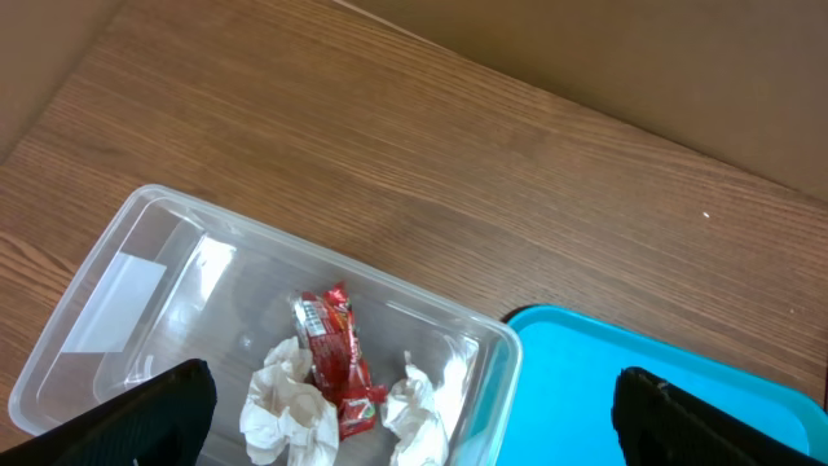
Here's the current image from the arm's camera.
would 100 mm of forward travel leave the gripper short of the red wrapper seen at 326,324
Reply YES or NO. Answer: YES.
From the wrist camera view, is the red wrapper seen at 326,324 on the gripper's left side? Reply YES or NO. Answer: YES.
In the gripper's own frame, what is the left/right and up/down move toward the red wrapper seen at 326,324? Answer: Left 76 mm / down 157 mm.
